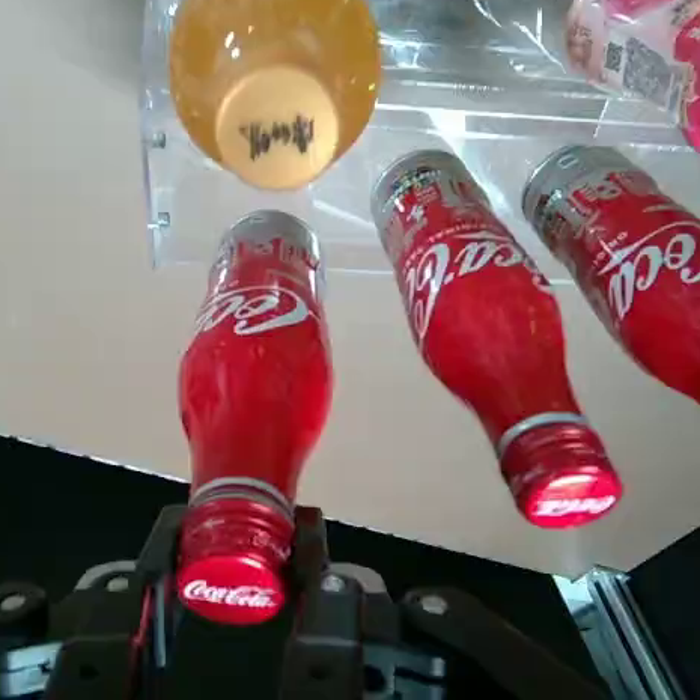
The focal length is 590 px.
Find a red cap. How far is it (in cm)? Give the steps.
Pixel: (565, 485)
Edge pixels: (536, 428), (583, 522)
Apparent span = sqrt((583 - 536)^2 + (522 - 428)^2) = 105 px
Real span: about 2.8 cm
Depth = focal length * real span / apparent span = 590 * 2.8 / 105 = 15.7 cm
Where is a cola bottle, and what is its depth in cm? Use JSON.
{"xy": [666, 282], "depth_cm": 20.4}
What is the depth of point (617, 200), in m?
0.241
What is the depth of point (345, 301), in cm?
53.1
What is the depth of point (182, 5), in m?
0.172
